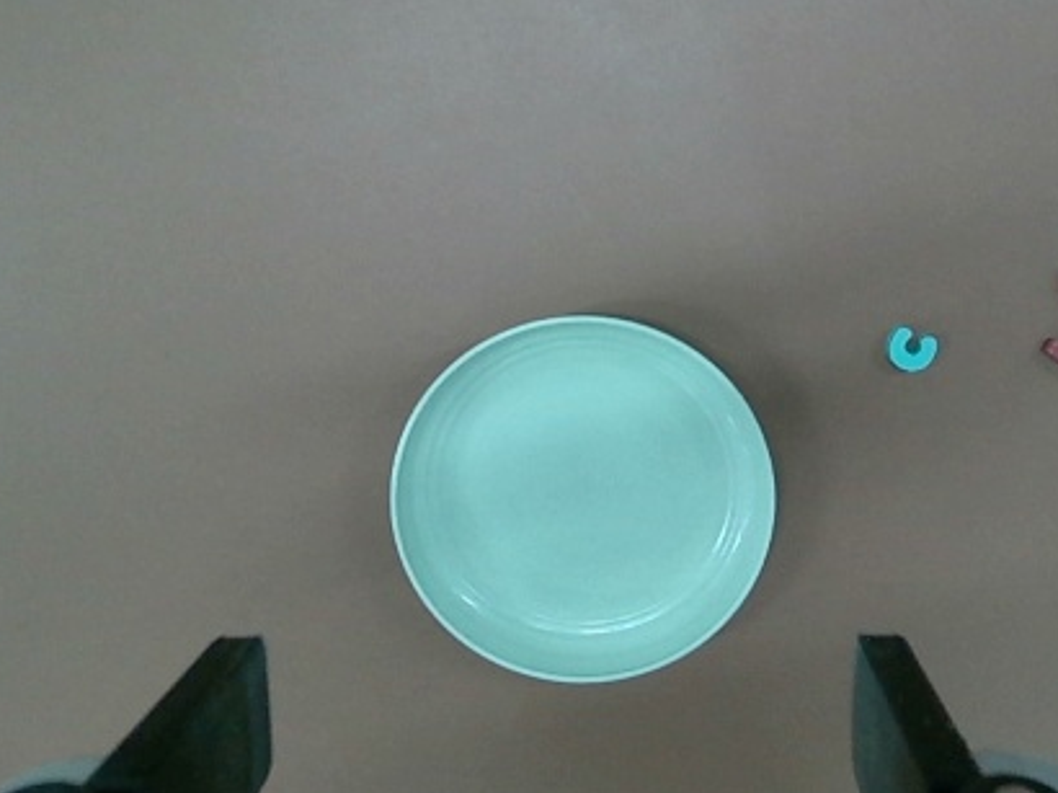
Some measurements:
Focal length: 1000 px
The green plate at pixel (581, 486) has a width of 7.7 in.
